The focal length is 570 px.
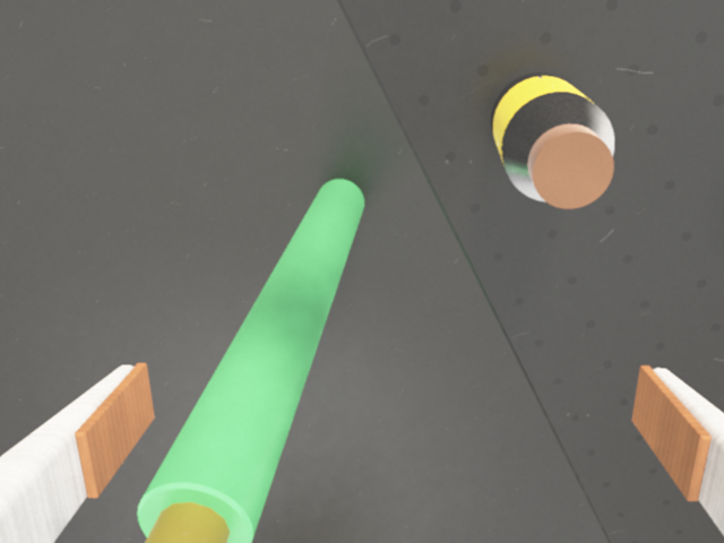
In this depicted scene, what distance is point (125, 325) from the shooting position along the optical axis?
1288 millimetres

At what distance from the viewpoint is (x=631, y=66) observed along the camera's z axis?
28.1 cm

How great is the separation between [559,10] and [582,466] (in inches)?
11.85

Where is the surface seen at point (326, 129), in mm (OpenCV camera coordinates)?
(-63, -256, 1038)

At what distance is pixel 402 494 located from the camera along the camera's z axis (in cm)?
142.6

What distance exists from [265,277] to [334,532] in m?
0.76

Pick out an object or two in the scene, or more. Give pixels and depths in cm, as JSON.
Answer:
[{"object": "bottle", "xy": [553, 140], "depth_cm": 20.9}]

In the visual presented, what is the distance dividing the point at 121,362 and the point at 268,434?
3.141ft

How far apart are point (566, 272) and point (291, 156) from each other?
2.636ft

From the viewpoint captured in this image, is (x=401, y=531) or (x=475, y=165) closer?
(x=475, y=165)

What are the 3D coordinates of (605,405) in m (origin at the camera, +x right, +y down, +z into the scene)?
(0.163, 0.090, 0.375)

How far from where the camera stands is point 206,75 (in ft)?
3.35

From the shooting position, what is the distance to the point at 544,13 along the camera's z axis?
0.28 m

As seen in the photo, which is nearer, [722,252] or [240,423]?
[722,252]

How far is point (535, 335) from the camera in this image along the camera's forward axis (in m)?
0.36

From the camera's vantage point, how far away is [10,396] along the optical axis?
1.42 m

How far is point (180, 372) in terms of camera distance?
1.33m
